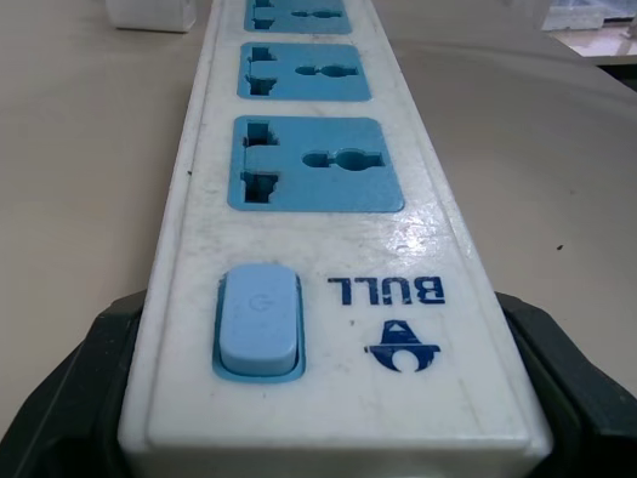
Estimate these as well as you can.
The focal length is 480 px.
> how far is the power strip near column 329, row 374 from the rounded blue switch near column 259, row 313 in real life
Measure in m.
0.013 m
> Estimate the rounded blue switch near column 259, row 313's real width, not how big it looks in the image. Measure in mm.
11 mm
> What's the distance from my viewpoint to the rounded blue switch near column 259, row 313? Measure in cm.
6.9 cm
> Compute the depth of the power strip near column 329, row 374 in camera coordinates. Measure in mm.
66 mm
